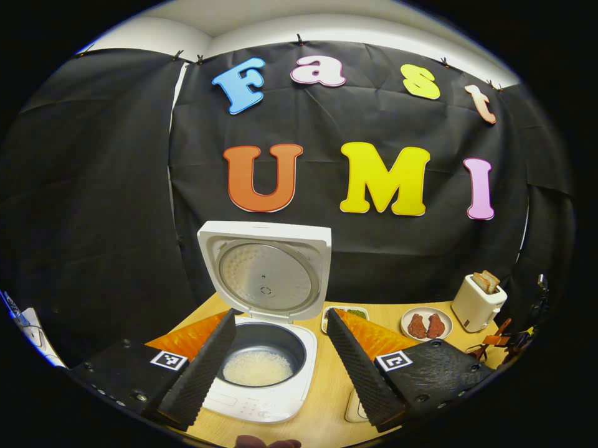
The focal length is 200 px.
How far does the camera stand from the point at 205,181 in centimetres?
73.6

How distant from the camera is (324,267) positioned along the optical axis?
291mm

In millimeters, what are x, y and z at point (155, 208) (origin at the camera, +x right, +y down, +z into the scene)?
(-584, -76, 658)

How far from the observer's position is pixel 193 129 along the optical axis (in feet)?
2.245

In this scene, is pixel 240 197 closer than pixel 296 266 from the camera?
No

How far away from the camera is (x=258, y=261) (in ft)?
1.034

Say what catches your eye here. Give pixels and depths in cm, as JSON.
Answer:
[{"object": "white rice cooker", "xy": [265, 348], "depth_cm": 37.0}]

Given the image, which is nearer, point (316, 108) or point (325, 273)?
point (325, 273)

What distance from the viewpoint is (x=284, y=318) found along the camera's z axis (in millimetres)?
372

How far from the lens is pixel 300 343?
1.015 feet

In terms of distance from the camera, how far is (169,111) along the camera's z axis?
2.009 feet

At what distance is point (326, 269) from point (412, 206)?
53.7cm

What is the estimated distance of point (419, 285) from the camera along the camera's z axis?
0.684 meters

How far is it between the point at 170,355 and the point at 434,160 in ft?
2.776

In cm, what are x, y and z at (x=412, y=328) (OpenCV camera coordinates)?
(34.0, 34.6, 43.7)

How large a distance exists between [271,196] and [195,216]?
342mm

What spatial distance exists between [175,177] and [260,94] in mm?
539
